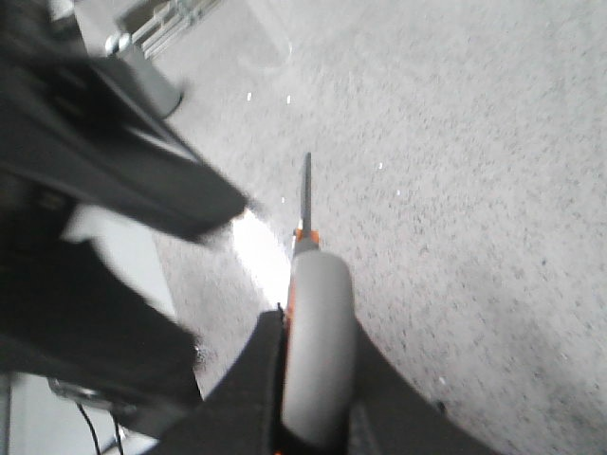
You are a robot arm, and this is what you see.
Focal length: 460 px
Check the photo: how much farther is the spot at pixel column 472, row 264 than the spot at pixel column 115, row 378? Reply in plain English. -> By about 18.0 centimeters.
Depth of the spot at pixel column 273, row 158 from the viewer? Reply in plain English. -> Around 57.5 centimeters.
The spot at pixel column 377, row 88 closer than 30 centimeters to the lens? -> no
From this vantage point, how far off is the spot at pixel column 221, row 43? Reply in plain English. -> Approximately 90.5 centimeters.
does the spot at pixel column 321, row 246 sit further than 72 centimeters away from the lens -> no
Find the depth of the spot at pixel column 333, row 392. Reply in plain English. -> The camera is 6.6 centimeters from the spot at pixel column 333, row 392.
